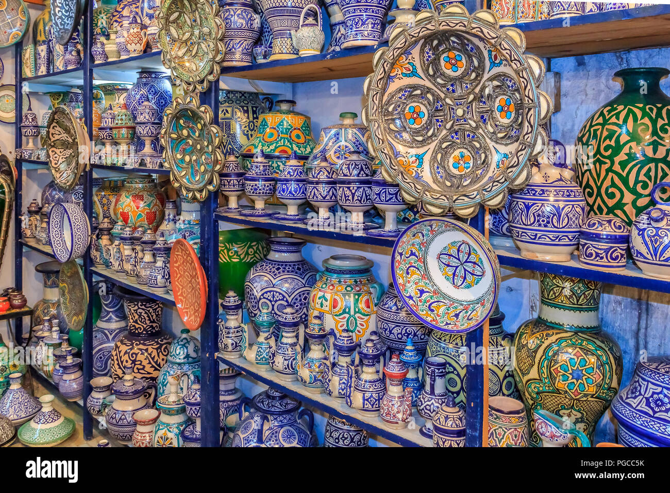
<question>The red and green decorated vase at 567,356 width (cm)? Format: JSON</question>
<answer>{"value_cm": 25.4}</answer>
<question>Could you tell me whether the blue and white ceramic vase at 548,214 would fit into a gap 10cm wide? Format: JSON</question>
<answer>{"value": false}</answer>
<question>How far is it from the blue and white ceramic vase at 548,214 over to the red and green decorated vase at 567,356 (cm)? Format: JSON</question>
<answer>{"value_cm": 34.6}</answer>
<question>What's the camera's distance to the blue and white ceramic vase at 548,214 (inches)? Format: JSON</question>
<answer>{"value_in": 73.9}</answer>
